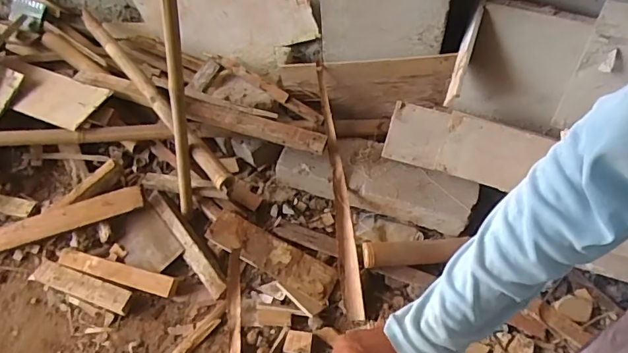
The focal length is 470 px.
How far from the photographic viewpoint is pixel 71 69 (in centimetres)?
166.8

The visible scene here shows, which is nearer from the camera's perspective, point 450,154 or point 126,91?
point 450,154

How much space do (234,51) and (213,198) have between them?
0.55m

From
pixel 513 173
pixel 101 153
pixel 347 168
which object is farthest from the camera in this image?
pixel 101 153

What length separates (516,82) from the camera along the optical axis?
1350mm

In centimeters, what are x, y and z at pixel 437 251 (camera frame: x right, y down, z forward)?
(35.1, 21.3, 134.5)

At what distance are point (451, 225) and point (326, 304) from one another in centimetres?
42.5

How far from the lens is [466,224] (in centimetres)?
134.8

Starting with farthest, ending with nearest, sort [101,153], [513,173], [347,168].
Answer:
[101,153] > [347,168] > [513,173]

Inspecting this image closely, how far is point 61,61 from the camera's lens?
1702 millimetres

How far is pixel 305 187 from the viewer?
146.4 cm

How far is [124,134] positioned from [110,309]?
51.5cm

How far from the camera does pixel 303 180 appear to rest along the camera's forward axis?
4.765ft

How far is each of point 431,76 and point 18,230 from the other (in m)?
1.32

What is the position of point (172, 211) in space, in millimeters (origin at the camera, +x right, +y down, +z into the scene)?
(-429, 107, 1438)

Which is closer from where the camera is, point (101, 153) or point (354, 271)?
point (354, 271)

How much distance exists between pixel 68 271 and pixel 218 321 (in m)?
0.47

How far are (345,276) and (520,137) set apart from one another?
598 mm

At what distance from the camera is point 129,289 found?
4.346 ft

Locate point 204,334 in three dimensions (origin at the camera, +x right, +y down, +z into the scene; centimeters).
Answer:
(-29.9, 43.1, 128.8)

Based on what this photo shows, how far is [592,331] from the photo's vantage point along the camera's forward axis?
4.146ft

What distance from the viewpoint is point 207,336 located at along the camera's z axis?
1.29m
